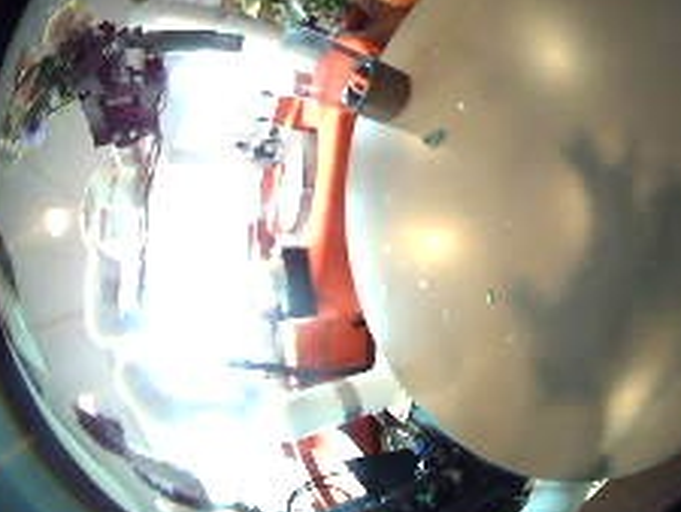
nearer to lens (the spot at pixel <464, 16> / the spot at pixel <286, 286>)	the spot at pixel <464, 16>
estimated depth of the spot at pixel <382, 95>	32.6 cm
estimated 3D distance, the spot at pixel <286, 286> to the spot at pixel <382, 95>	99.1 cm
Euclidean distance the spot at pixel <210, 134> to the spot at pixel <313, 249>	484.7 cm
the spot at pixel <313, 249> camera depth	116.9 cm
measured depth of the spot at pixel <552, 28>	9.3 cm
